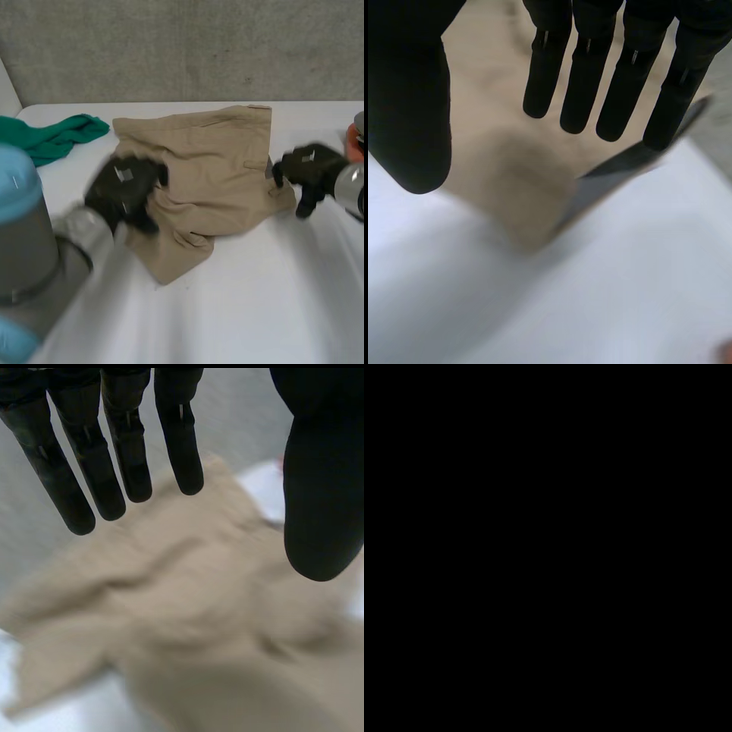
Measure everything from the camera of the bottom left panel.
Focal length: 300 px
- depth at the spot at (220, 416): 87.0 cm
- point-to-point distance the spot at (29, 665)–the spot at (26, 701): 6.0 cm
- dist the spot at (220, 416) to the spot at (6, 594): 73.1 cm
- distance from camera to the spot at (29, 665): 35.7 cm
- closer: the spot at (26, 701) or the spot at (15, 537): the spot at (26, 701)
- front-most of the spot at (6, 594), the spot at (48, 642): the spot at (48, 642)
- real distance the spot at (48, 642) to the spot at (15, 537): 32.8 cm
